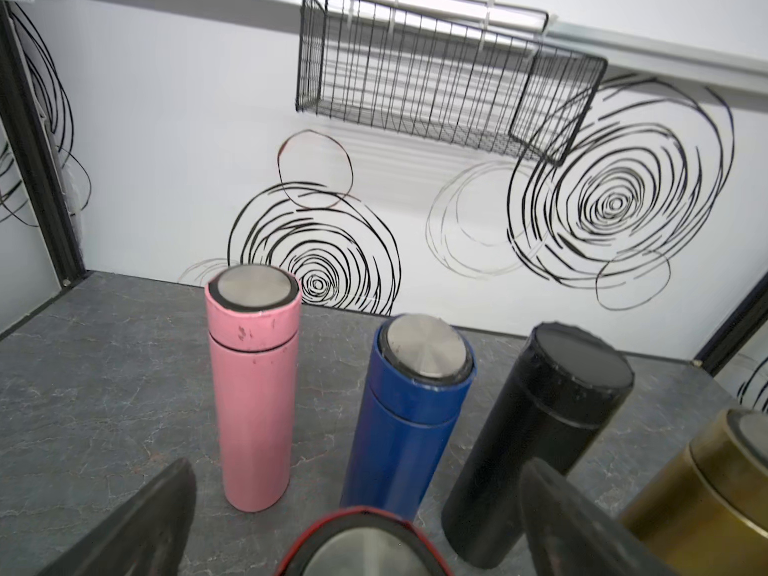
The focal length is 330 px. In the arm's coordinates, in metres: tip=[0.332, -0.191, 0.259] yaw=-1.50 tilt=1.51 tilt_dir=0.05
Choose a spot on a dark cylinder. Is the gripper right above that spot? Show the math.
Dark cylinder: at (567, 387)
Where the gripper would land: (339, 540)
Offset right in the image: about 0.136 m
Offset up in the image: about 0.087 m
Image right, in the arm's axes = (cos(yaw), sin(yaw)) = (cos(-1.50), sin(-1.50)) = (0.071, -0.997)
Image up, in the arm's axes = (-sin(yaw), cos(yaw)) = (0.997, 0.071)
Move = offset right * image right + offset up * image up = 0.136 * (0.071, -0.997) + 0.087 * (0.997, 0.071) = (0.096, -0.129) m
Goal = tip + move = (0.332, -0.191) + (0.096, -0.129) = (0.428, -0.320) m
Distance to move = sqrt(0.096^2 + (-0.129)^2) = 0.161 m
Lined up (within 0.02 m)? 0.161 >= 0.02, so no
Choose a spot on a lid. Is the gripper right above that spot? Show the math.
Lid: at (251, 288)
Where the gripper would land: (339, 540)
Offset right in the image: about -0.066 m
Offset up in the image: about 0.137 m
Image right, in the arm's axes = (cos(yaw), sin(yaw)) = (cos(-1.50), sin(-1.50)) = (0.071, -0.997)
Image up, in the arm's axes = (-sin(yaw), cos(yaw)) = (0.997, 0.071)
Move = offset right * image right + offset up * image up = -0.066 * (0.071, -0.997) + 0.137 * (0.997, 0.071) = (0.132, 0.076) m
Goal = tip + move = (0.332, -0.191) + (0.132, 0.076) = (0.464, -0.115) m
Distance to move = sqrt(0.132^2 + 0.076^2) = 0.152 m
Lined up (within 0.02 m)? 0.152 >= 0.02, so no
